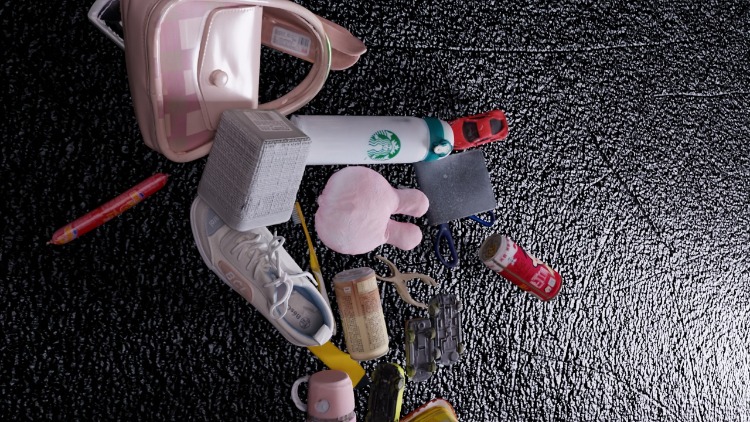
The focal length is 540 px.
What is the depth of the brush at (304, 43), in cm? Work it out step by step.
Opposite edges: (262, 14), (365, 52)
Real size across the view ≈ 14.1 cm
Apparent size = √((365 − 262)² + (52 − 14)²) = 110 px
Distance = focal length × real size ÷ apparent size = 540 × 14.1 ÷ 110 = 69.2 cm
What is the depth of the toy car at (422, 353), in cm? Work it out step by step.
Opposite edges: (419, 318), (421, 381)
Real size across the view ≈ 9.1 cm
Apparent size = √((421 − 419)² + (381 − 318)²) = 63 px
Distance = focal length × real size ÷ apparent size = 540 × 9.1 ÷ 63 = 78.0 cm
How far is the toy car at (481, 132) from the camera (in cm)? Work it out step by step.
Opposite edges: (453, 135), (507, 123)
Real size across the view ≈ 8.4 cm
Apparent size = √((507 − 453)² + (135 − 123)²) = 55 px
Distance = focal length × real size ÷ apparent size = 540 × 8.4 ÷ 55 = 82.5 cm
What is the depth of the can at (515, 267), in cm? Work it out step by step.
Opposite edges: (483, 242), (557, 294)
Real size across the view ≈ 14.1 cm
Apparent size = √((557 − 483)² + (294 − 242)²) = 90 px
Distance = focal length × real size ÷ apparent size = 540 × 14.1 ÷ 90 = 84.6 cm
